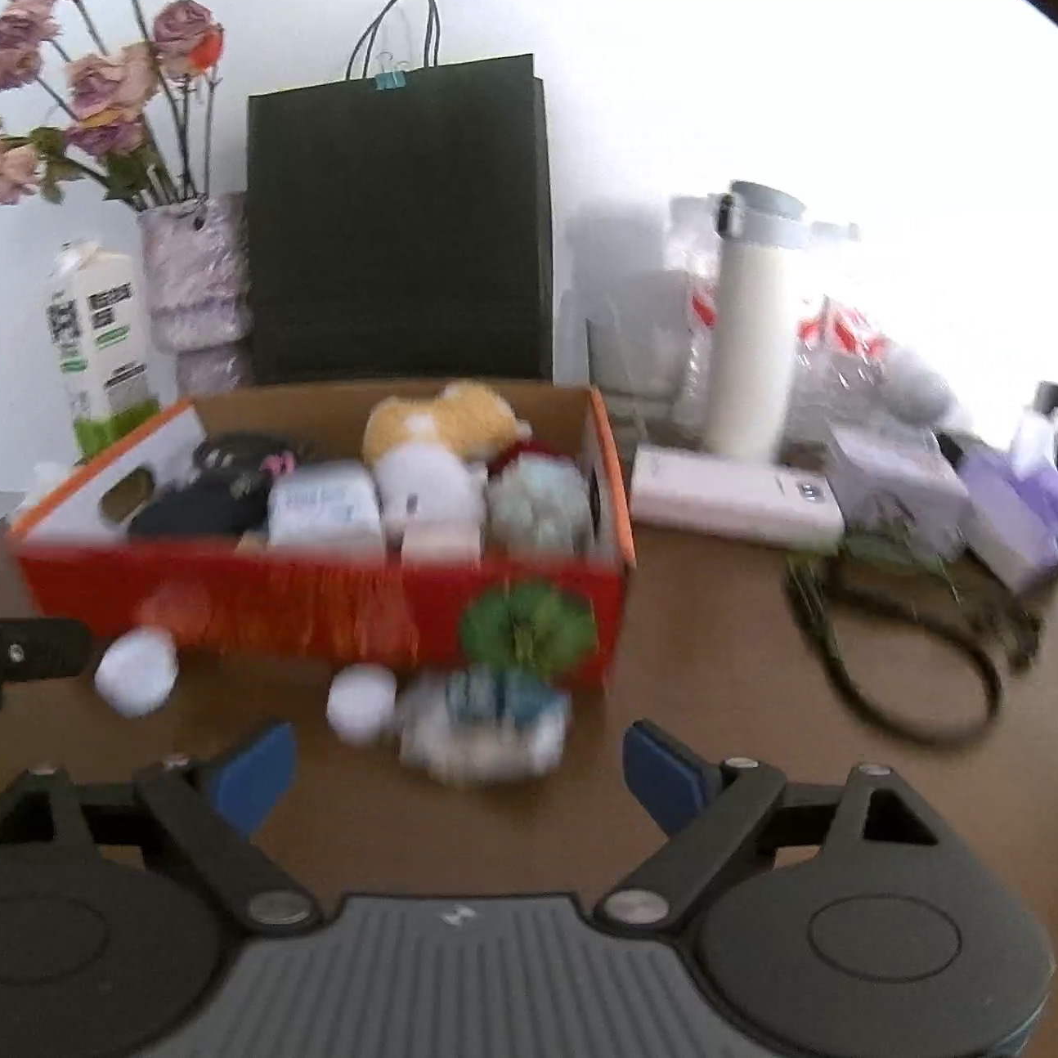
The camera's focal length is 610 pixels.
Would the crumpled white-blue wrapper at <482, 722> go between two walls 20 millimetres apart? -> No.
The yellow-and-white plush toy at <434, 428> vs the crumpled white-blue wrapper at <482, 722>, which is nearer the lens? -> crumpled white-blue wrapper
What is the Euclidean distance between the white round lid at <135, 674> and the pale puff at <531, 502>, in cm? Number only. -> 22.5
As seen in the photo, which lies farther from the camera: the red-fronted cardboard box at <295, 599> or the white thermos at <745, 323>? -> white thermos
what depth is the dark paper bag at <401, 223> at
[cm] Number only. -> 40.7
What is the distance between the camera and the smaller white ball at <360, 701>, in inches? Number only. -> 10.2
